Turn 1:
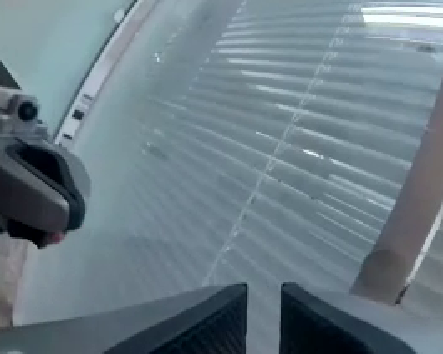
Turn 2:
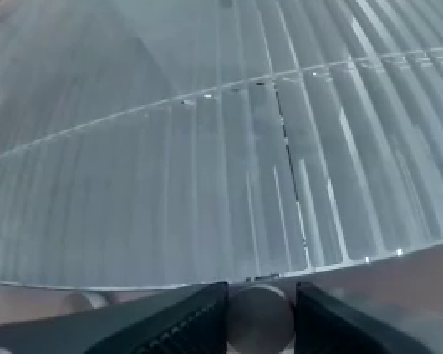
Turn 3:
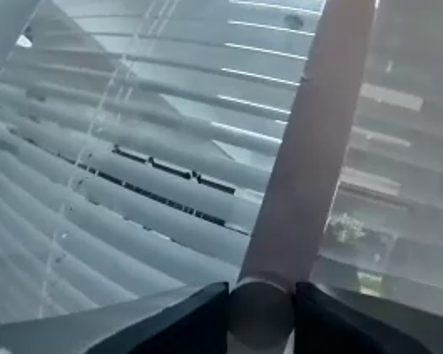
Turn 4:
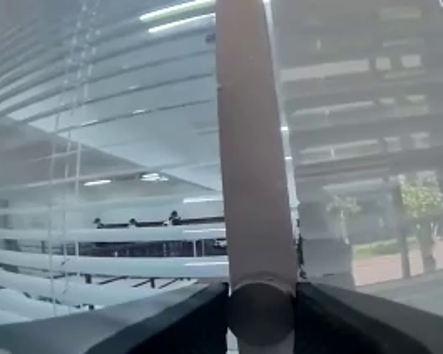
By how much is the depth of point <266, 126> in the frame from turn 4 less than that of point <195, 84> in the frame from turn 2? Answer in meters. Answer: 0.10 m.
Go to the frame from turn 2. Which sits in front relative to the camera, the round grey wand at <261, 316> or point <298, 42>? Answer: The round grey wand at <261, 316>.
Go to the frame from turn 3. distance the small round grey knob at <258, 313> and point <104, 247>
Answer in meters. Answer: About 0.12 m.
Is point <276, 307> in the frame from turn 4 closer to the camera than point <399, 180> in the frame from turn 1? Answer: Yes.
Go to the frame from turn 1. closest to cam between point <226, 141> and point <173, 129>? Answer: Point <226, 141>.
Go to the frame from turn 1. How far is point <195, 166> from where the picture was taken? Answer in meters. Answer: About 0.40 m.
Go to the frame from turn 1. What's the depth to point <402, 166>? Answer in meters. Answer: About 0.18 m.
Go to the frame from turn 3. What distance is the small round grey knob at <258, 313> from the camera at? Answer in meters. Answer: About 0.10 m.
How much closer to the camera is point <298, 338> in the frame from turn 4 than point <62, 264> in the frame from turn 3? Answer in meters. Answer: 0.08 m.
